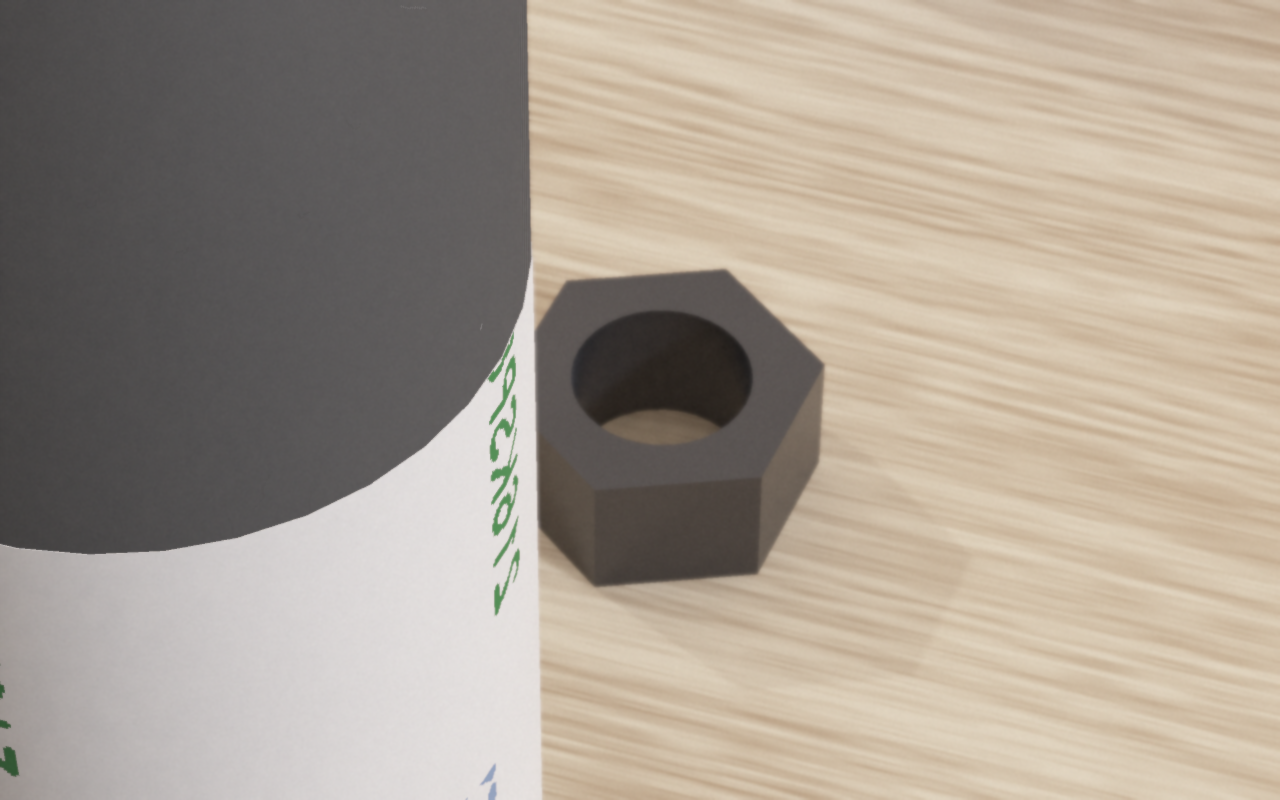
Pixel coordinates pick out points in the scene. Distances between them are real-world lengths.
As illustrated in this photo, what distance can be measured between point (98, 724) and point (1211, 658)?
0.687ft

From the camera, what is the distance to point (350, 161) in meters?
0.351

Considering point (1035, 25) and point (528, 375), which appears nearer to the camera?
point (528, 375)

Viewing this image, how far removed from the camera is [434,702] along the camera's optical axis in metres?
0.410

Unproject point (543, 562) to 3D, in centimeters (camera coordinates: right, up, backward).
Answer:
(-1.3, -2.2, -56.8)

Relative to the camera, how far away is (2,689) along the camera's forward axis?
0.390 metres

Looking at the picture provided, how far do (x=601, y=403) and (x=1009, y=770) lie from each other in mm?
80

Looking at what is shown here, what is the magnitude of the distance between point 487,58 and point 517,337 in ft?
0.131

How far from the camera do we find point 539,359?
56.6 centimetres

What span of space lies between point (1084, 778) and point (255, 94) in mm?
232

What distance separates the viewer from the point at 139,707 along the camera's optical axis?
39.0cm

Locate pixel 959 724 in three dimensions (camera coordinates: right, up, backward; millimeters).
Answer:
(42, -43, -550)

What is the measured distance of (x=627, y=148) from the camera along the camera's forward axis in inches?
24.50

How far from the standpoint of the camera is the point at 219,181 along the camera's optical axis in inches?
13.61

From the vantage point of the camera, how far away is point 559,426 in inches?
21.95

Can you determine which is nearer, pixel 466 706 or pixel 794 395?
pixel 466 706

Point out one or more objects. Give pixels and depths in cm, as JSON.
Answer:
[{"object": "nut", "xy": [683, 368], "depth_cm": 58.0}]

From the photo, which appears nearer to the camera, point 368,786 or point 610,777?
point 368,786
